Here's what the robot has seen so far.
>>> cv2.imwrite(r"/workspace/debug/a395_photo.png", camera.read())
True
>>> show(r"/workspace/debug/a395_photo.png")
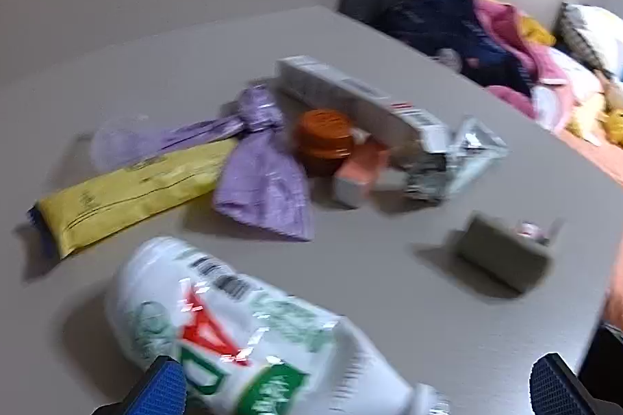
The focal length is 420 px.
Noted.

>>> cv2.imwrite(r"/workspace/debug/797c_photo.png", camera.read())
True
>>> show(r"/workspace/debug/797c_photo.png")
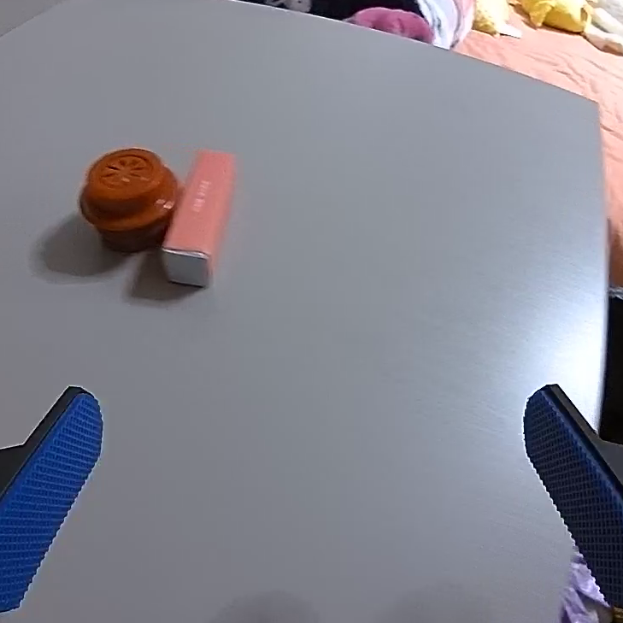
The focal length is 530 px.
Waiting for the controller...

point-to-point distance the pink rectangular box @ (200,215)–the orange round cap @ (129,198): 0.031 meters.
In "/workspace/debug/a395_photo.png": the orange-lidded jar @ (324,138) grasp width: 0.040 meters.
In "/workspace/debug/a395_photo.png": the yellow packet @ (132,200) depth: 0.200 meters.
